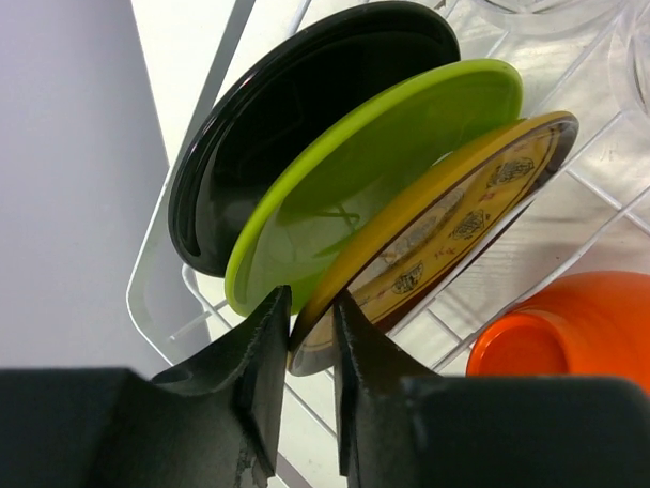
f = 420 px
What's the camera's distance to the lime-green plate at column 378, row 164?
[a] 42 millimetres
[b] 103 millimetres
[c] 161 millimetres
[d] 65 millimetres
c
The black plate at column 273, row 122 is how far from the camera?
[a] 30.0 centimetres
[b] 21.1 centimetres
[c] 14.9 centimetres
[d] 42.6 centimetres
c
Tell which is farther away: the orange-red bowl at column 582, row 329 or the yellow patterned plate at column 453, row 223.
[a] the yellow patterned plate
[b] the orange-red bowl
a
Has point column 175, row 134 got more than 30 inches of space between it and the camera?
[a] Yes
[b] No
b
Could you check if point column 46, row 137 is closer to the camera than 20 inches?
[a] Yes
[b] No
a
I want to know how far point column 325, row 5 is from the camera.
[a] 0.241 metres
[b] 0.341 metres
a
